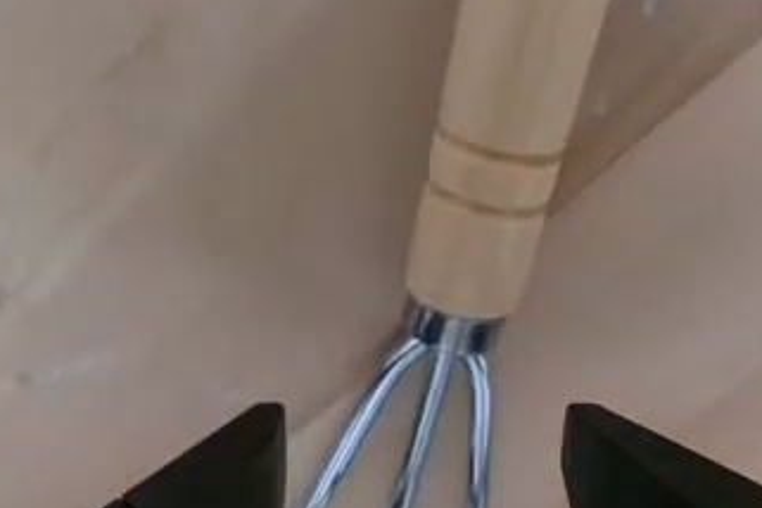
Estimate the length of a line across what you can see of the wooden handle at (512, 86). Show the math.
Real size ≈ 1.9 cm
Opposite edges: (448, 67), (576, 105)
Size in pixels = √((576 − 448)² + (105 − 67)²) = 134 px
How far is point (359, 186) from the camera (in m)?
0.124
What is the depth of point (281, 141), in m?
0.121
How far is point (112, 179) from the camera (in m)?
0.123
